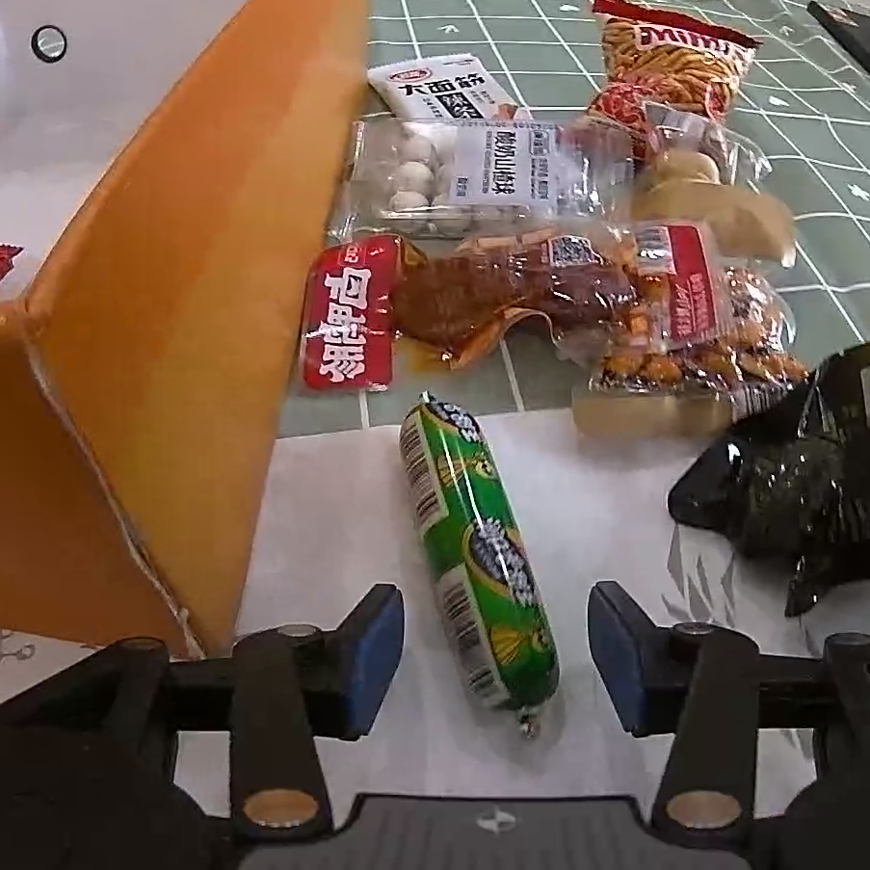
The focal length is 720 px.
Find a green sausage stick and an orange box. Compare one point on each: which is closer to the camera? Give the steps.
Green sausage stick: pixel (478, 557), depth ~ 16.0 cm
Orange box: pixel (107, 364), depth ~ 9.3 cm
Comparison: 9.3 < 16.0
Closer to the camera: orange box
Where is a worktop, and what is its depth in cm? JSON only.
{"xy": [319, 518], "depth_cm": 19.0}
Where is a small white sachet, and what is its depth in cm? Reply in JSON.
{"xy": [439, 90], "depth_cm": 32.5}
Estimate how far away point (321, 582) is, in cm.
17.8
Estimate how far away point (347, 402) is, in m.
0.215
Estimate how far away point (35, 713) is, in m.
0.070
